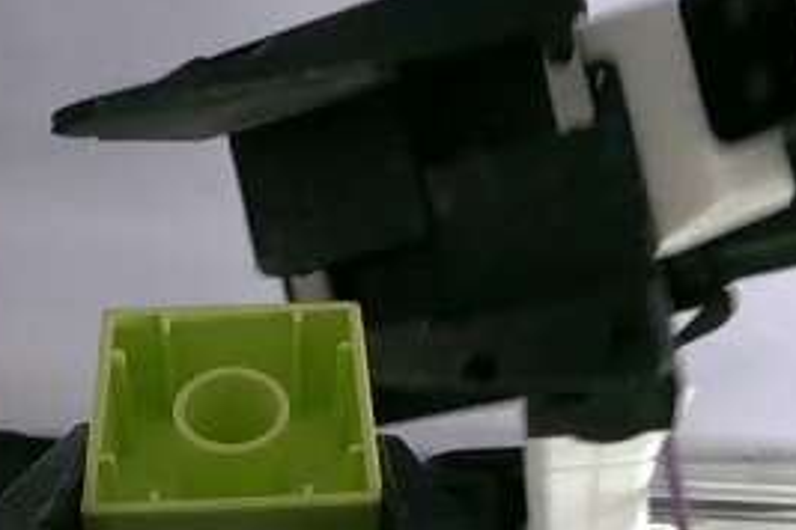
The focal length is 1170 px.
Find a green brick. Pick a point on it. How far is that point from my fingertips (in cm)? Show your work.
Where the fingertips would meet: at (239, 443), depth ≈ 14.9 cm
Green brick: at (234, 468), depth ≈ 12.9 cm
Forward = object depth - fingertip depth = 12.9 - 14.9 = -2.0 cm
Right of the fingertips ≈ 0.0 cm
Down from the fingertips ≈ 0.0 cm
Distance = √(forward² + right² + down²) = √((-2.0)² + 0.0² + 0.0²) = 2.0 cm
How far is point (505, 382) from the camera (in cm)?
25.9
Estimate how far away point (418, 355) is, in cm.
25.8
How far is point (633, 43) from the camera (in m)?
0.270
